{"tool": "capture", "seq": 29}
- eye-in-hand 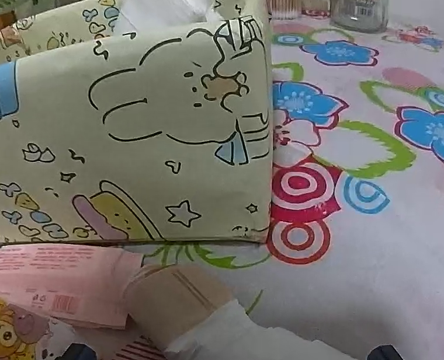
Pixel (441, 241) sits 6 inches from the camera.
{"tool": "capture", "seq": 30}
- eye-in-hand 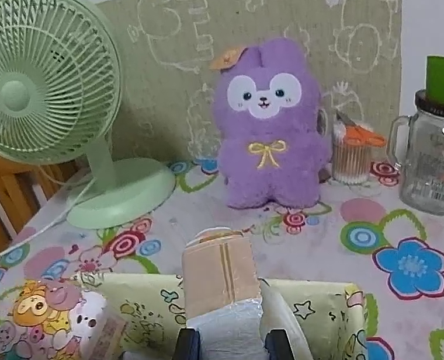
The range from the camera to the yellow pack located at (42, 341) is 5 inches.
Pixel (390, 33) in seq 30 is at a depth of 17 inches.
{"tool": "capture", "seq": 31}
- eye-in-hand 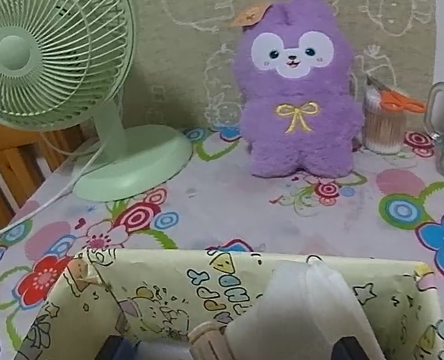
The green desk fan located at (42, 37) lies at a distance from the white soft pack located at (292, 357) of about 12 inches.
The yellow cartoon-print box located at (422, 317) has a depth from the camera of 5 inches.
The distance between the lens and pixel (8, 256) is 15 inches.
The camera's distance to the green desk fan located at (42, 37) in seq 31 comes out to 11 inches.
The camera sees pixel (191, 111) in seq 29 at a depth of 5 inches.
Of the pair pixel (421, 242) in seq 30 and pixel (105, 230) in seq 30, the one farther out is pixel (105, 230) in seq 30.
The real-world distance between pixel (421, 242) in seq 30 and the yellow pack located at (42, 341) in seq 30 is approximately 15 inches.
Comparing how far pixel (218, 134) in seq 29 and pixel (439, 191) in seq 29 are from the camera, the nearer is pixel (218, 134) in seq 29.
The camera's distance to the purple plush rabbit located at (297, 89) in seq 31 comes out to 14 inches.
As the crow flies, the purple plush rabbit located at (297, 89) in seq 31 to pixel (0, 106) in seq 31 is 12 inches.
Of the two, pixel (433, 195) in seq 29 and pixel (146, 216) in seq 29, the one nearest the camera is pixel (146, 216) in seq 29.
